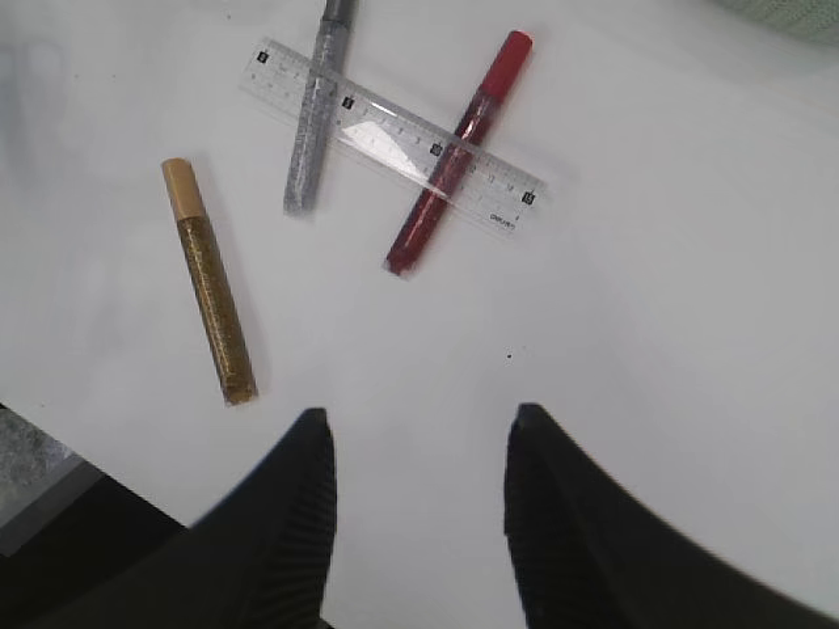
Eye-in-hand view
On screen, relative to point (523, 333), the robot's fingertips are lower.
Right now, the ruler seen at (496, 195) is 20 cm from the gripper tips.
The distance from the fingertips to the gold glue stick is 23 cm.
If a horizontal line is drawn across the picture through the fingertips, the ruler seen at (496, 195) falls above it.
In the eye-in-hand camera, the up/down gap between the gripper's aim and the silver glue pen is 6 cm up.
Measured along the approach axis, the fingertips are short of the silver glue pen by 25 cm.
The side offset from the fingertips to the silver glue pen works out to 4 cm to the left.
